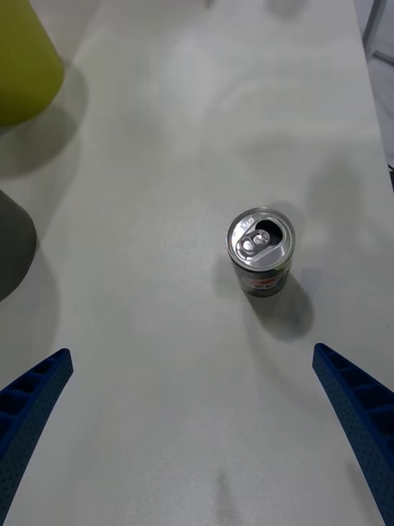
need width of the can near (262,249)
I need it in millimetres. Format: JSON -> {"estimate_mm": 48}
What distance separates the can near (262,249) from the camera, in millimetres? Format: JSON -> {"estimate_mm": 246}
